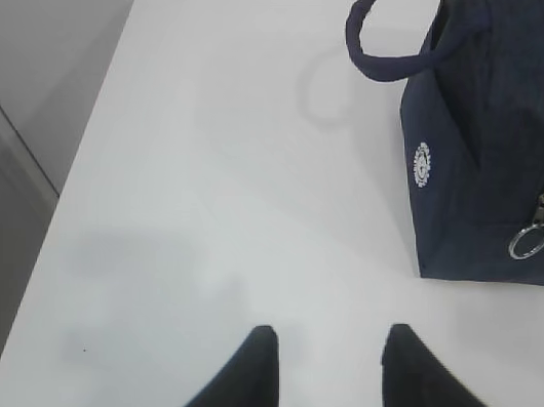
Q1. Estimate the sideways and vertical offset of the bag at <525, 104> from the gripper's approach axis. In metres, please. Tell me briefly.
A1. Move the gripper 0.111m right and 0.039m up.

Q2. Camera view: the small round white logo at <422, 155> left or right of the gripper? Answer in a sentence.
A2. To grasp the small round white logo at <422, 155>, the jaws have to slide right.

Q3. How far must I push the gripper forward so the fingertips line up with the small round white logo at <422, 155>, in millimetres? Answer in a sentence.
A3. The fingertips would come level with the small round white logo at <422, 155> after a forward move of 287mm.

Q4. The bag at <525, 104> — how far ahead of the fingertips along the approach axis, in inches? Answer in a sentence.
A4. Measured along the approach axis, the fingertips are short of the bag at <525, 104> by 7.6in.

